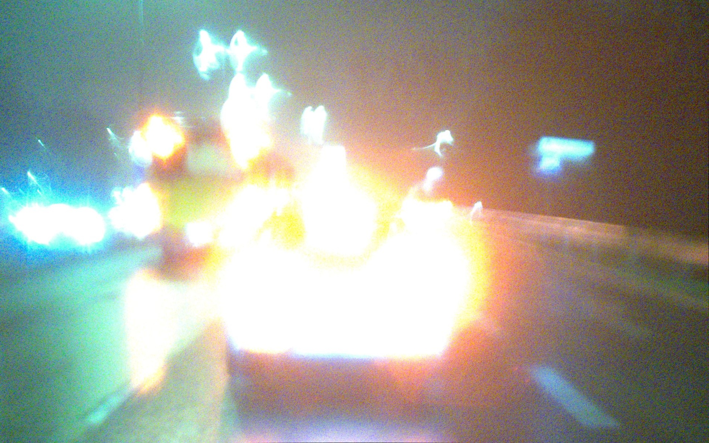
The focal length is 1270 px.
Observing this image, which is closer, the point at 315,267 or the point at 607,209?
the point at 315,267

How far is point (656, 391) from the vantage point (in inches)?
404

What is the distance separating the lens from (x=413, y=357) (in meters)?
8.96

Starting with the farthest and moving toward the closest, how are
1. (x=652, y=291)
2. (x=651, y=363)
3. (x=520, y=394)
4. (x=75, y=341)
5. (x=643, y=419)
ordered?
(x=652, y=291)
(x=75, y=341)
(x=651, y=363)
(x=520, y=394)
(x=643, y=419)

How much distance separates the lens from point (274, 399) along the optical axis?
365 inches

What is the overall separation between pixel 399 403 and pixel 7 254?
1709cm

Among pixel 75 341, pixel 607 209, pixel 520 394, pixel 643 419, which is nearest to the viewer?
pixel 643 419

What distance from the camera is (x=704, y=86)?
44.8m

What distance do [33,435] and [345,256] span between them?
8.29ft

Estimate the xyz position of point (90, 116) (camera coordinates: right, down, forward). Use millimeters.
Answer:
(-8779, -3354, 42398)

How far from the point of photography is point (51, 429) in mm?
8223

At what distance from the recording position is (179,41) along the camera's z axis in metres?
42.6

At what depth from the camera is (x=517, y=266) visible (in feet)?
131

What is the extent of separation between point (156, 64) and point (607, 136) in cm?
1512

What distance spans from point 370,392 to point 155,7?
114 feet

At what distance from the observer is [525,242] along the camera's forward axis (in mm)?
40064

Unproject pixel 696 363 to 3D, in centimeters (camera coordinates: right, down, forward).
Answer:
(336, 141, 1233)

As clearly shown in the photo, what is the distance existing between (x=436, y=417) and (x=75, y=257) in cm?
2007

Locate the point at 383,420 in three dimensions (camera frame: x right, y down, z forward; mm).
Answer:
(218, 1403, 8768)

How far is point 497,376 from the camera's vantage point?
11017 millimetres

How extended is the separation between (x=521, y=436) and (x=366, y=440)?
3.40 feet

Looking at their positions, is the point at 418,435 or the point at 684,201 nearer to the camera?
the point at 418,435

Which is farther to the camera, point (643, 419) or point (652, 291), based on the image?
point (652, 291)
